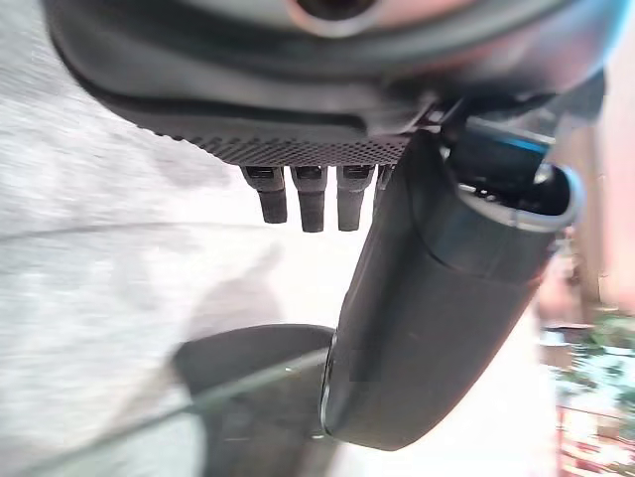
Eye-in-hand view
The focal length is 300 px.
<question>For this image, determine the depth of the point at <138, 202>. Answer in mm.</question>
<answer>446</answer>
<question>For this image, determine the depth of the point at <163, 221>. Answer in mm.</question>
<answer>466</answer>
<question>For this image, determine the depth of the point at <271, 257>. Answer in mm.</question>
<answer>595</answer>
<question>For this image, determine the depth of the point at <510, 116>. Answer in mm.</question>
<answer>49</answer>
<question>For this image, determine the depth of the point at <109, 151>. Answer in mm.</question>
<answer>427</answer>
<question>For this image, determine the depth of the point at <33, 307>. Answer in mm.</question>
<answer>367</answer>
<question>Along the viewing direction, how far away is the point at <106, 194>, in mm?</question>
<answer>423</answer>
